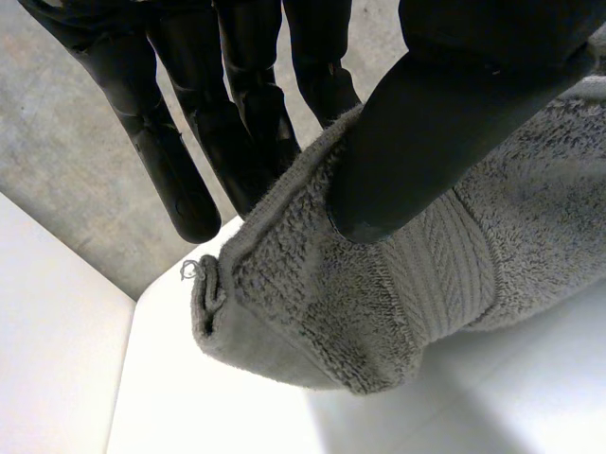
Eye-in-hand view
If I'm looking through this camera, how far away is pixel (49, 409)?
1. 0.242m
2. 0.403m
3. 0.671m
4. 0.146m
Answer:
2
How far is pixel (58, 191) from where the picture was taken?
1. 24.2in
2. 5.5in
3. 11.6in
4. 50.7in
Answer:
1
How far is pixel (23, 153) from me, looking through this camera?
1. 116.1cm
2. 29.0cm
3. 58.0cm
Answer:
3
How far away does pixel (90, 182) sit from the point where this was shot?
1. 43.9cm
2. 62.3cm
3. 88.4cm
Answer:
2
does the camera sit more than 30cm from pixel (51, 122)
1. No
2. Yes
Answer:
2
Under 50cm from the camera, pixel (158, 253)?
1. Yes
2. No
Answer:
2
